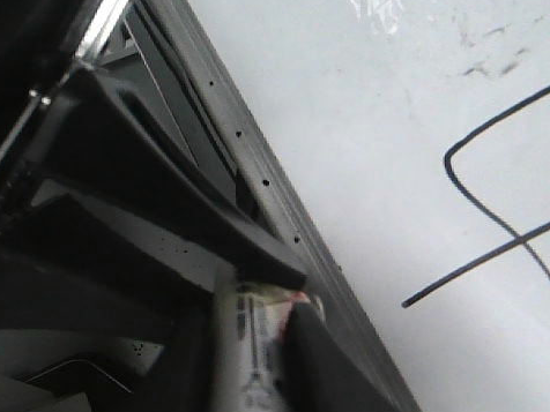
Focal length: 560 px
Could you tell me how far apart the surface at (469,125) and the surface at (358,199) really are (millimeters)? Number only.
55
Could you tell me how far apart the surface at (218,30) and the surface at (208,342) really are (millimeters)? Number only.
226
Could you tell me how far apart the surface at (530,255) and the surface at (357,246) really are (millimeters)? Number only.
68
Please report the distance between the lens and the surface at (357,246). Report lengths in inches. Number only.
9.9
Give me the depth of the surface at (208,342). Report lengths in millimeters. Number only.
100
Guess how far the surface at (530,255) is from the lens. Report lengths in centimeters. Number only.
21.2
